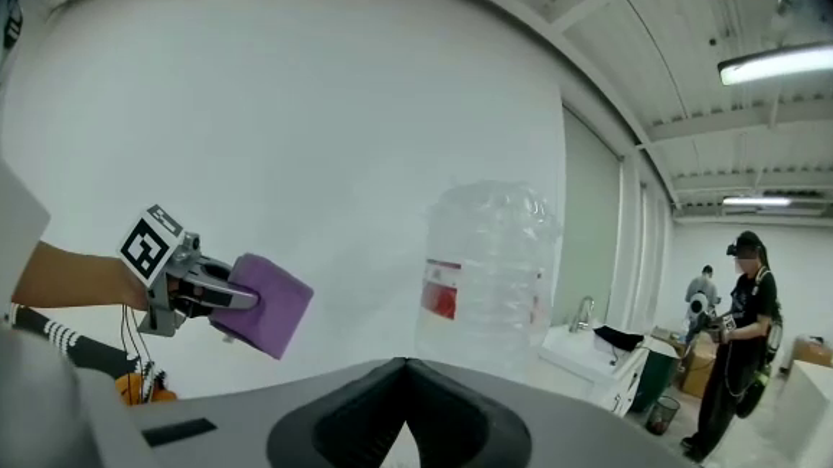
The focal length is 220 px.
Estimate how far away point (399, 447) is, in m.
0.81
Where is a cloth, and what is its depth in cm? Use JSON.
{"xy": [268, 303], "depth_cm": 26.9}
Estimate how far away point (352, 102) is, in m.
0.68
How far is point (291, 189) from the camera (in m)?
0.64
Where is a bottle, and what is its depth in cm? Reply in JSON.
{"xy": [495, 271], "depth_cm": 34.3}
